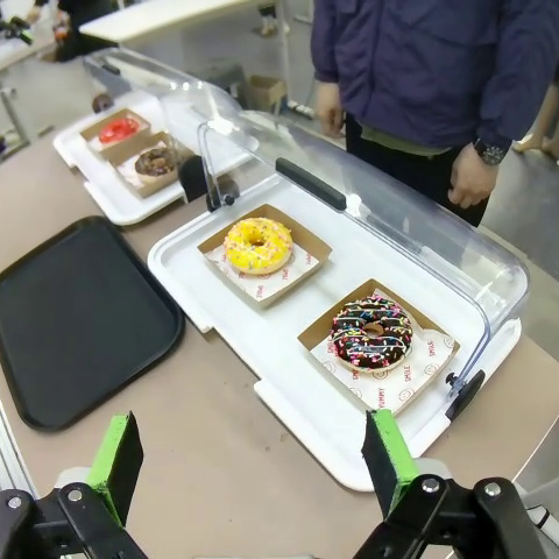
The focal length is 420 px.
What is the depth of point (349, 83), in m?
0.716
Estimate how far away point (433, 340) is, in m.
0.461
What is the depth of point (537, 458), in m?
1.096
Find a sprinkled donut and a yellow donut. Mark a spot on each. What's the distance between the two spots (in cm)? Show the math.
Sprinkled donut: pixel (373, 331), depth ≈ 45.9 cm
Yellow donut: pixel (259, 243), depth ≈ 58.6 cm
Offset in the image plane ≈ 17.2 cm
Depth offset = 58.6 - 45.9 = 12.7 cm
Straight-line distance = √(offset in the image plane² + depth offset²) = √(17.2² + 12.7²) = 21.4 cm
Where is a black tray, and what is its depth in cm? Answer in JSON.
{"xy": [83, 319], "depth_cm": 56.3}
